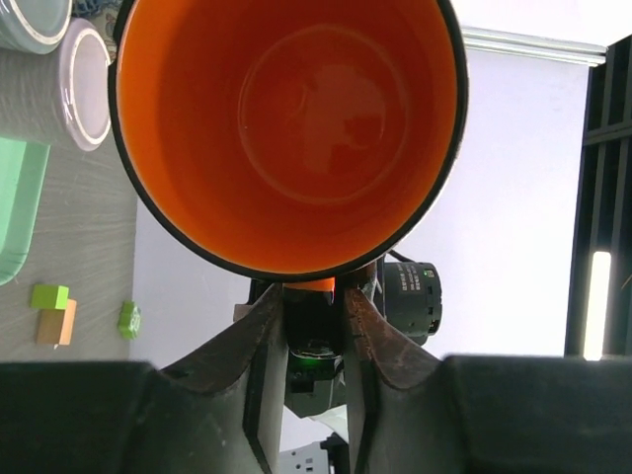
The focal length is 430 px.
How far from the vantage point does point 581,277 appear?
7.745 ft

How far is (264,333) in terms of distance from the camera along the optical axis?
0.319ft

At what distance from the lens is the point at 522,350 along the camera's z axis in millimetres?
932

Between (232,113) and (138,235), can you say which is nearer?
(232,113)

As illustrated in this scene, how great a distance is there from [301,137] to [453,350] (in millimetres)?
854

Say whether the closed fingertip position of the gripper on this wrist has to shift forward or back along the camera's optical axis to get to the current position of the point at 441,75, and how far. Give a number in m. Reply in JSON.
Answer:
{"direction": "back", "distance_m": 0.028}

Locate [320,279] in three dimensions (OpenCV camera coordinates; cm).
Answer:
(0.1, 1.2, 12.4)

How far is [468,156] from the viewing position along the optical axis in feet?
2.906

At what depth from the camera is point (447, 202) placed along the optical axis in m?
0.886

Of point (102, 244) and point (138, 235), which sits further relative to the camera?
point (138, 235)

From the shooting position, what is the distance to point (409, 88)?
14.3 cm

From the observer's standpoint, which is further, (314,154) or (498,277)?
(498,277)

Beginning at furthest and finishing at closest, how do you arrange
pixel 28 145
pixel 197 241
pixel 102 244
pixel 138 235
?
pixel 138 235 > pixel 102 244 > pixel 28 145 > pixel 197 241

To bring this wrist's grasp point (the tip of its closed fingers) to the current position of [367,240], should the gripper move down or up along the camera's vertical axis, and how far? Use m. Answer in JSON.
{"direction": "up", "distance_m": 0.018}

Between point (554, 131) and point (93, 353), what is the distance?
973 mm

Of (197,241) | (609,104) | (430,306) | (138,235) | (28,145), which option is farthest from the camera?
(609,104)

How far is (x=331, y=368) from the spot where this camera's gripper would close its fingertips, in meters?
0.189

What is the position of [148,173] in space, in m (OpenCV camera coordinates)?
(-0.048, -0.018, 0.123)

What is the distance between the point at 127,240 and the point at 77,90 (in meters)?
0.463

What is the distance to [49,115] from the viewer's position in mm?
312

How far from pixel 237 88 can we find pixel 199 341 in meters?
0.750

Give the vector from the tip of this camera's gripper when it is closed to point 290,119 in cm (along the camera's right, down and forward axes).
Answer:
(-0.8, -6.3, 1.3)

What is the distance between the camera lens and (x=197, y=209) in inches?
5.31

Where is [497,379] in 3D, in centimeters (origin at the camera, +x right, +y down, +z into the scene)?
(1.4, 1.1, 3.3)

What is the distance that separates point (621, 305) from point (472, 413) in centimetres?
262.4

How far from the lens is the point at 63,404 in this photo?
3.2cm
